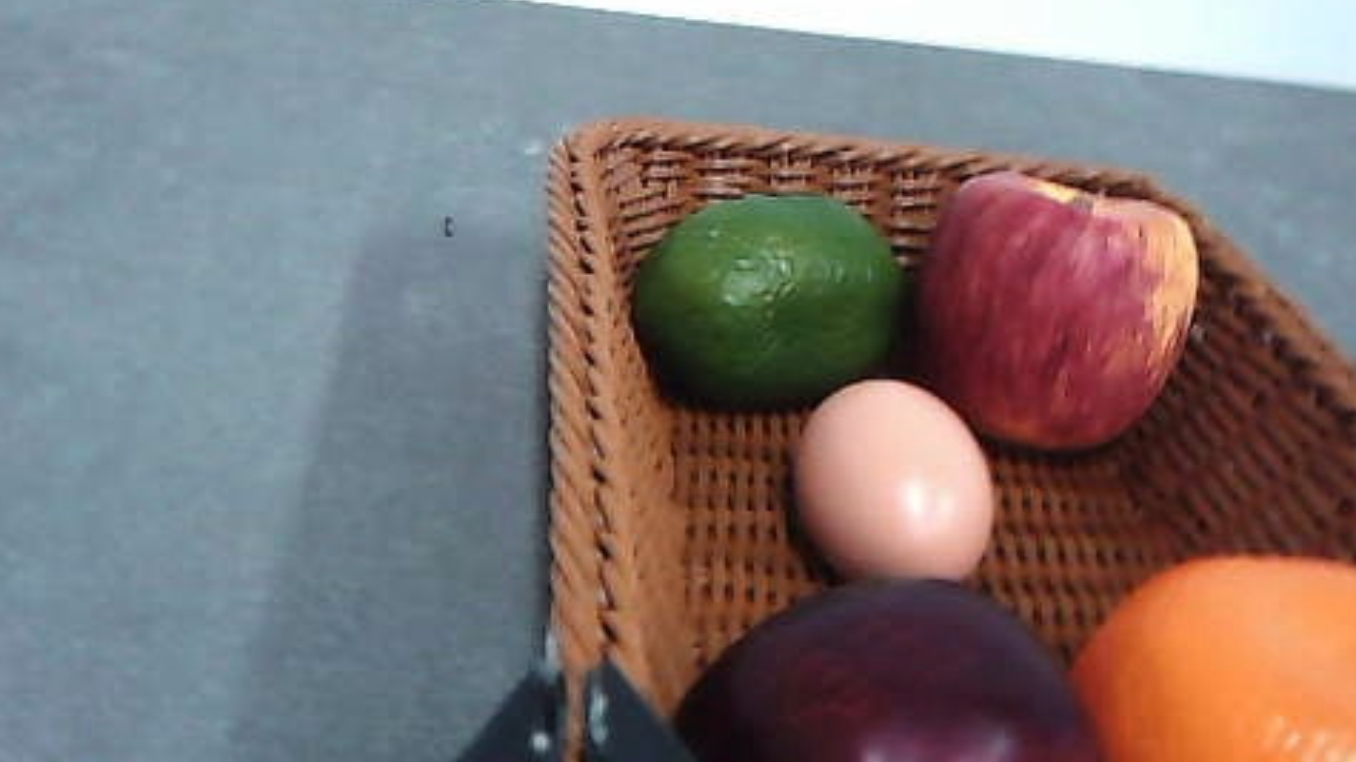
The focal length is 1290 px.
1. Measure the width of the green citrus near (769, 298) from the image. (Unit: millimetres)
About 74 millimetres.
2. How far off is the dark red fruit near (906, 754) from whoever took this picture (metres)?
About 0.192 metres.
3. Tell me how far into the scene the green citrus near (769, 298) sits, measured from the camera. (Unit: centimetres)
About 33.6 centimetres.
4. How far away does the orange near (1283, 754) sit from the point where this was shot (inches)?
About 8.1 inches.
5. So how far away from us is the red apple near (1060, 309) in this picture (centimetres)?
About 32.8 centimetres.
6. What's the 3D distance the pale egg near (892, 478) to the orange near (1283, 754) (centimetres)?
About 10.0 centimetres.
